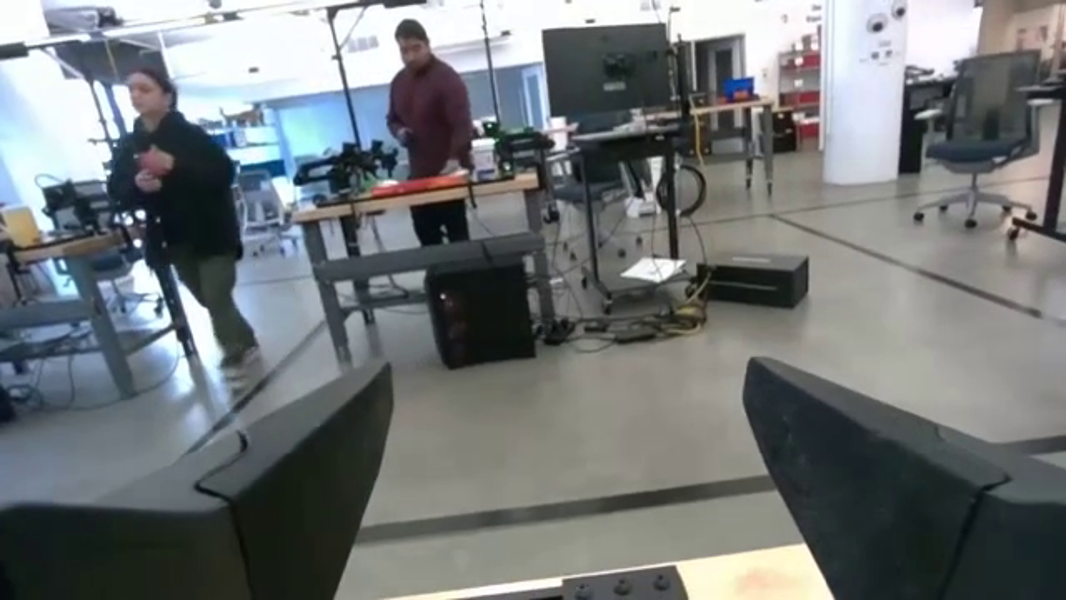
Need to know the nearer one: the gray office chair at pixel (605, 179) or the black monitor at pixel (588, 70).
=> The black monitor.
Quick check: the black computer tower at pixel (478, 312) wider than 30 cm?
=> Yes.
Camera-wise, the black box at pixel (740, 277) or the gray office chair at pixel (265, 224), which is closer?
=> The black box.
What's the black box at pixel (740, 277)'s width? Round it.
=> 29 cm.
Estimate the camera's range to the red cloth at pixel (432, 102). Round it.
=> 282 cm.
